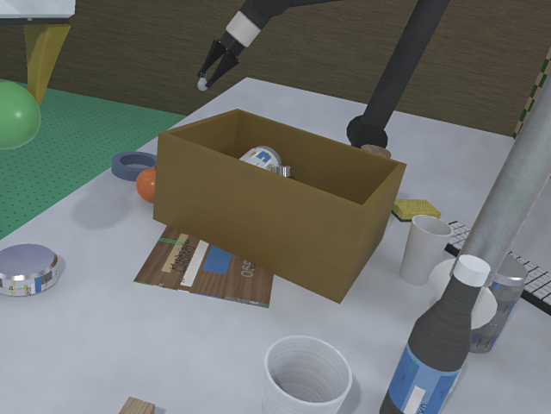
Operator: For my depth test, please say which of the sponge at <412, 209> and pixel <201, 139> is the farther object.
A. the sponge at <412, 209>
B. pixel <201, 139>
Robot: A
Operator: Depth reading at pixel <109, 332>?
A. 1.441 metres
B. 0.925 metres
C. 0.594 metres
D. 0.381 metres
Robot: C
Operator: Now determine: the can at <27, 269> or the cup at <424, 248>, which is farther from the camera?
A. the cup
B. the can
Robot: A
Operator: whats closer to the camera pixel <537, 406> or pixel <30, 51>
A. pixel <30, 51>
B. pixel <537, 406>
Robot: A
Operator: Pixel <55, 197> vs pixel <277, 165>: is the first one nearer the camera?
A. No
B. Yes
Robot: A
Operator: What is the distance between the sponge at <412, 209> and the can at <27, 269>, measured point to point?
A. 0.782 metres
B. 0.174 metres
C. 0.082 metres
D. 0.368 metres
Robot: A
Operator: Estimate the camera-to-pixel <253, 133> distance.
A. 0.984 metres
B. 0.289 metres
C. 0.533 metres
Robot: A
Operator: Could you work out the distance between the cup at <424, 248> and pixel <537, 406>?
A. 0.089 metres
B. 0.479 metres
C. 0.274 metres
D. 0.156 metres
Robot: C
